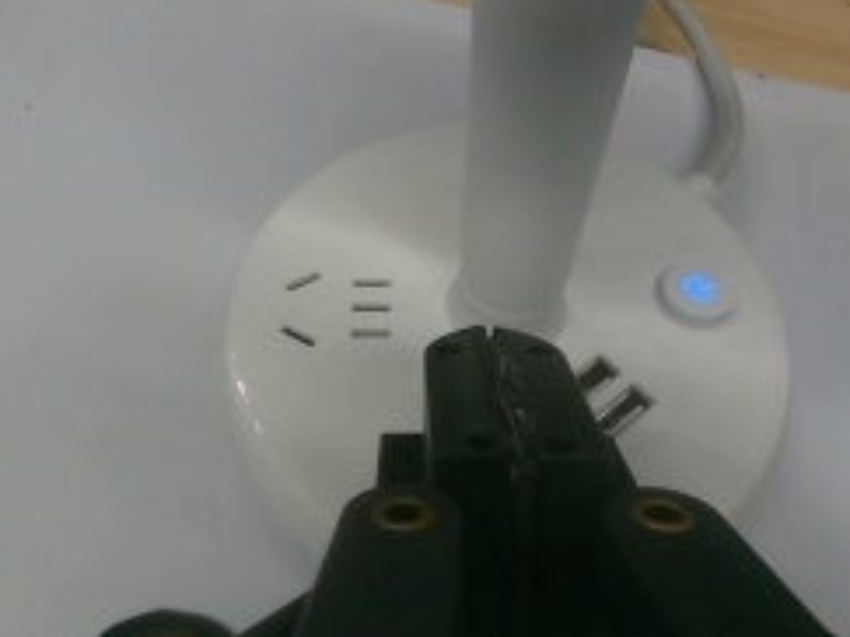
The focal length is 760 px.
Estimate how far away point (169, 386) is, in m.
0.179
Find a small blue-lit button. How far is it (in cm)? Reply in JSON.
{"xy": [697, 295], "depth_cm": 15.6}
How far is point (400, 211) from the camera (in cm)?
17.0
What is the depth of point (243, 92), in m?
0.237
